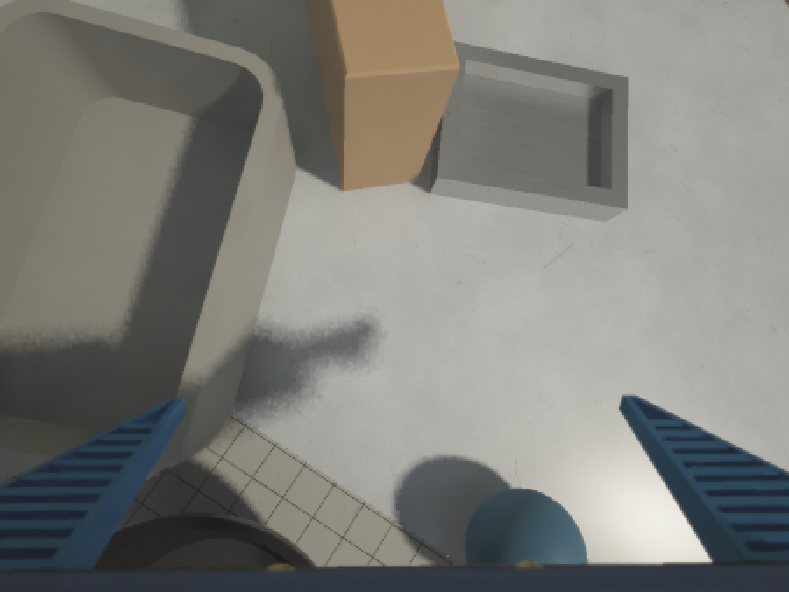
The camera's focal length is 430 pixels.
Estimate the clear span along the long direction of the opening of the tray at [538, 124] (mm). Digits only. 67
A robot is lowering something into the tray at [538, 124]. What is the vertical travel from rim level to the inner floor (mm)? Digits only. 8
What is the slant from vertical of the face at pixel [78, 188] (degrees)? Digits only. 90
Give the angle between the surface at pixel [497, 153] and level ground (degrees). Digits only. 0
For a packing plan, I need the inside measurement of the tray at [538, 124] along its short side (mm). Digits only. 48
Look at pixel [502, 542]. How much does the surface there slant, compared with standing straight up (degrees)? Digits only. 40
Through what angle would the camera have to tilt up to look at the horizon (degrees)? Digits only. 77
